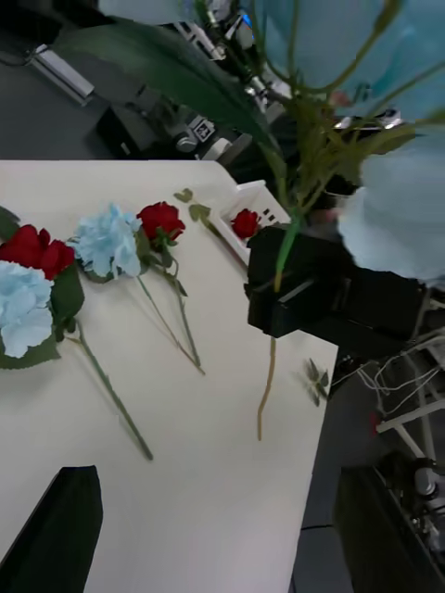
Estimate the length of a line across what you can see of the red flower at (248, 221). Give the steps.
Real size ≈ 7.4 cm
Opposite edges: (236, 234), (256, 213)
Size in the image = √((256 - 236)² + (234 - 213)²) = 29 px
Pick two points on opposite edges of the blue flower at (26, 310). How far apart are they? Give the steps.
Real size ≈ 7.8 cm
Opposite edges: (26, 268), (26, 351)
Size in the image = 351 - 268 = 83 px
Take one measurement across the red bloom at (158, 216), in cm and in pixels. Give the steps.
Real size ≈ 5.8 cm
Opposite edges: (153, 204), (167, 234)
Size in the image = √((167 - 153)² + (234 - 204)²) = 33 px
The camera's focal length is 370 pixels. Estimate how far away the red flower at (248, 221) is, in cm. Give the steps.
Distance from the camera = focal length × real size / size in the image = 370 × 7.4 / 29 = 94.4 cm
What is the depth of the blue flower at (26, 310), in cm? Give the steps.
Distance from the camera = focal length × real size / size in the image = 370 × 7.8 / 83 = 34.8 cm
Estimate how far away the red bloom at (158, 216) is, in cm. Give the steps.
Distance from the camera = focal length × real size / size in the image = 370 × 5.8 / 33 = 65.0 cm
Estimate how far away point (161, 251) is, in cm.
69.0
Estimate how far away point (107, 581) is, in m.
0.337
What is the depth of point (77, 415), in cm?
40.6
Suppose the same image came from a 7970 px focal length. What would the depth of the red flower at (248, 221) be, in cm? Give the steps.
Distance from the camera = focal length × real size / size in the image = 7970 × 7.4 / 29 = 2033.7 cm
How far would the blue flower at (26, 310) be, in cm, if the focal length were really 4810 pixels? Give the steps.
Distance from the camera = focal length × real size / size in the image = 4810 × 7.8 / 83 = 452.0 cm
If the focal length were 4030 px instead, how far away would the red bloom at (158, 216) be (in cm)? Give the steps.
Distance from the camera = focal length × real size / size in the image = 4030 × 5.8 / 33 = 708.3 cm
